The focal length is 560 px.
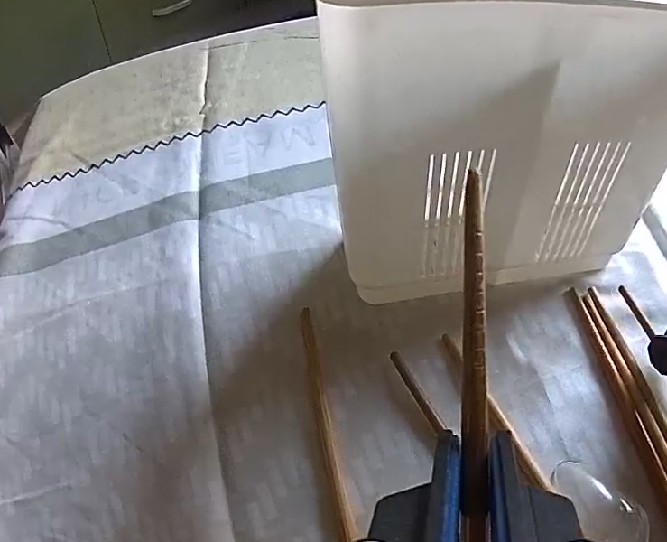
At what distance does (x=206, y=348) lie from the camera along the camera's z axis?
0.265 m

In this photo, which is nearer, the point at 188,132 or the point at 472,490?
the point at 472,490

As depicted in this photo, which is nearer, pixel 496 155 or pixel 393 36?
pixel 393 36

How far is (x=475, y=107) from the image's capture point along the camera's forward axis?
6.58 inches

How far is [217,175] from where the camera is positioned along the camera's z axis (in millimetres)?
331

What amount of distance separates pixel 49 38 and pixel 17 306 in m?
1.510

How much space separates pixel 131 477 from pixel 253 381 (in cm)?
7.4

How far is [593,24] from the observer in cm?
13.9

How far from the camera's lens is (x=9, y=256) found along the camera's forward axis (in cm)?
31.3

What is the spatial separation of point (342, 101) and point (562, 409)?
0.163m

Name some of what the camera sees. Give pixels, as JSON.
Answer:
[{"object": "dark chopstick", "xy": [473, 299]}]

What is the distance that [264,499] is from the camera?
22.0cm

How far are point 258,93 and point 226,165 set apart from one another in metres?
0.072

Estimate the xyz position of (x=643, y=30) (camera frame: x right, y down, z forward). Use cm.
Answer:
(9.0, -7.7, 14.0)

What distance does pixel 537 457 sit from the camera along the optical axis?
21.6cm

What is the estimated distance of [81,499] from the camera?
0.226m

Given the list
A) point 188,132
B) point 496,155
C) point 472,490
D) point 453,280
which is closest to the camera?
point 472,490

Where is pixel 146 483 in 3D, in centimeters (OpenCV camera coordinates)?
(-8.8, 9.1, 22.8)
